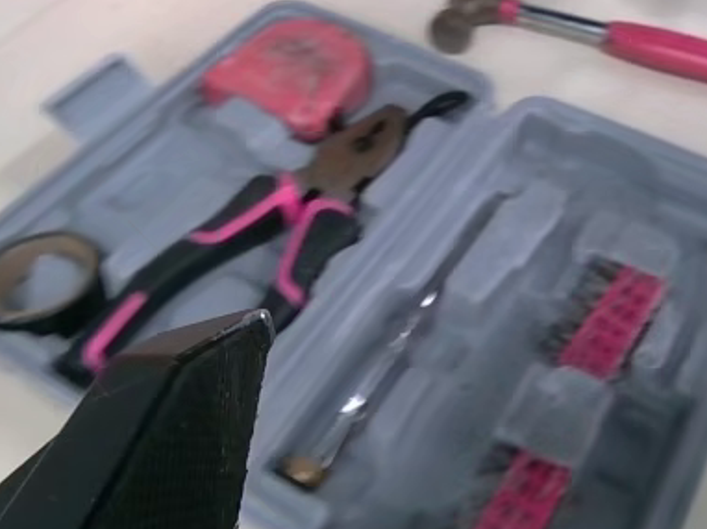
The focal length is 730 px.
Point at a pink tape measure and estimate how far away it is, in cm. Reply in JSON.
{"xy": [302, 67], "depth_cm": 31.1}
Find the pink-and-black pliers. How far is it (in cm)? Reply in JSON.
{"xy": [311, 204], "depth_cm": 27.2}
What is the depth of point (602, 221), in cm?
27.3
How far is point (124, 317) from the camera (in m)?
0.243
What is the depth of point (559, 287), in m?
0.261
